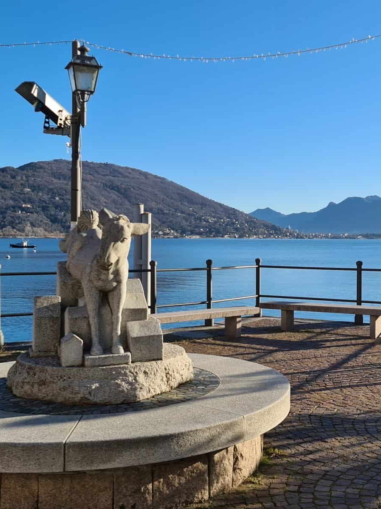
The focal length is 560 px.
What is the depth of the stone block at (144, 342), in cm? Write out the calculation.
Edge pixels: (149, 317), (148, 361)
True size ~ 31.5 cm
Size in pixels = sqrt((149 - 148)**2 + (361 - 317)**2) = 44 px
Depth = focal length * true size / size in pixels = 560 * 31.5 / 44 = 400.9 cm
